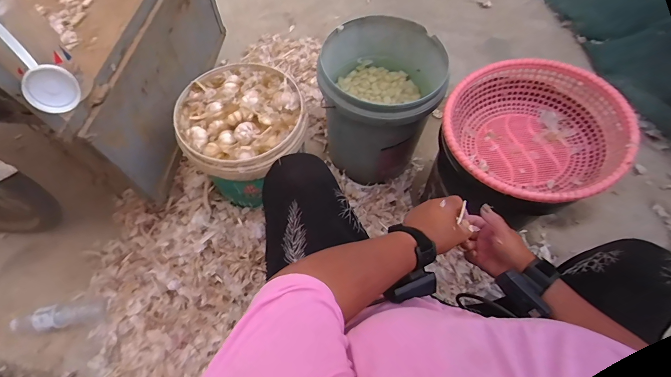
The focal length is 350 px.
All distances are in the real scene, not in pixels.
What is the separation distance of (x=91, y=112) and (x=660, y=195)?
1464 mm

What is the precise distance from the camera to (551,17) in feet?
4.07

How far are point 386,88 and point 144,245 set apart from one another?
782 millimetres

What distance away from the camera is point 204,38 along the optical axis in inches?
40.26

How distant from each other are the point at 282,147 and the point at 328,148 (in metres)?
0.39

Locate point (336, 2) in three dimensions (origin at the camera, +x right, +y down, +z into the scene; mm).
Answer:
(6, -876, 1648)

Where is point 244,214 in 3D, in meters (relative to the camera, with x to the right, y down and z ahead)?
(-0.242, 0.069, 0.929)

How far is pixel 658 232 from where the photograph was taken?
96.4 centimetres

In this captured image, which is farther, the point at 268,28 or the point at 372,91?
the point at 268,28

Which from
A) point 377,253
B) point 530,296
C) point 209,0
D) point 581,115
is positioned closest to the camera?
point 377,253

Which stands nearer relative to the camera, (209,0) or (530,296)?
(530,296)

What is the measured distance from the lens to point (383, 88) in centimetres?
95.8

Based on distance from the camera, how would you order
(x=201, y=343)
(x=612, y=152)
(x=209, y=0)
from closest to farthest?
(x=612, y=152), (x=201, y=343), (x=209, y=0)

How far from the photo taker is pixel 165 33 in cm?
84.5

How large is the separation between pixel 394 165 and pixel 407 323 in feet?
2.40

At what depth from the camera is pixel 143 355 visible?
2.655 ft

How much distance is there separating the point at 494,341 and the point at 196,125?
719 millimetres

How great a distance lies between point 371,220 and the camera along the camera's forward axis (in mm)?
958

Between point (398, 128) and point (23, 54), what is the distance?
667 mm

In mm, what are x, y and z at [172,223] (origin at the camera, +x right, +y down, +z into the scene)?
(-438, 95, 941)

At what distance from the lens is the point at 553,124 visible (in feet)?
2.46

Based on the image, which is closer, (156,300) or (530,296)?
(530,296)

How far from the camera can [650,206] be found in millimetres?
1004
